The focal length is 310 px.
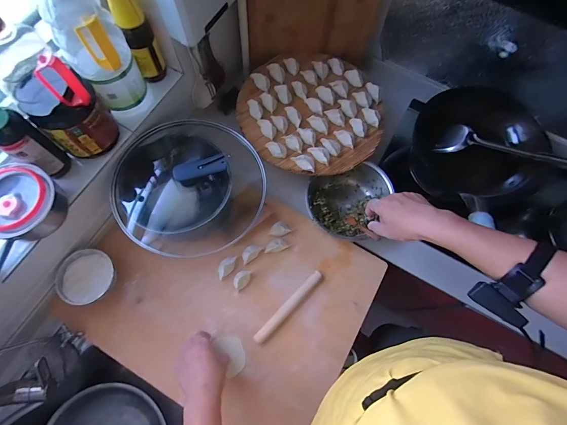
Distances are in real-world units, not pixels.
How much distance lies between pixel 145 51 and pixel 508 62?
3.122ft

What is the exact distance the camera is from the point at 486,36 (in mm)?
785

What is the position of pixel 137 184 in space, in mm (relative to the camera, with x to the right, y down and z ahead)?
(-365, -71, 773)

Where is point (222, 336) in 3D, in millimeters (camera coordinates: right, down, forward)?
(-136, 277, 690)

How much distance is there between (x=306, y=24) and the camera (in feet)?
2.67

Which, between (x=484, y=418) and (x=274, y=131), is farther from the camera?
(x=274, y=131)

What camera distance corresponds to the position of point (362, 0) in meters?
0.77

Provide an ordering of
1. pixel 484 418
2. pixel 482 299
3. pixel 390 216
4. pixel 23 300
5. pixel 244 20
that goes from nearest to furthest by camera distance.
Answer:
pixel 484 418, pixel 482 299, pixel 390 216, pixel 23 300, pixel 244 20

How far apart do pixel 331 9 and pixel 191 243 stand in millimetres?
688

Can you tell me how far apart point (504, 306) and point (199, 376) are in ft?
1.62

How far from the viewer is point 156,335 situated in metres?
0.69

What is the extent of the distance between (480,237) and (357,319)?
363 mm

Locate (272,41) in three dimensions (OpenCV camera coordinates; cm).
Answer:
(-3.1, -47.0, 85.0)

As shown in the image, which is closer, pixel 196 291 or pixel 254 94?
pixel 196 291

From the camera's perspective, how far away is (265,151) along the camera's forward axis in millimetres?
755

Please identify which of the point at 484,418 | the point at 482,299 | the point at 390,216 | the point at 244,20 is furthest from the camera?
the point at 244,20

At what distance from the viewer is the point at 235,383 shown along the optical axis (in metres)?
0.67

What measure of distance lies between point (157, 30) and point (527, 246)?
30.52 inches

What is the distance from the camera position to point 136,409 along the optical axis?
0.84 meters

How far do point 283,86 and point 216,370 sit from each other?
679 mm

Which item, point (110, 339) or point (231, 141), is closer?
point (110, 339)

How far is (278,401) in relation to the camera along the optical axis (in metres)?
0.66

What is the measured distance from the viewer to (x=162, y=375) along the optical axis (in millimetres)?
662
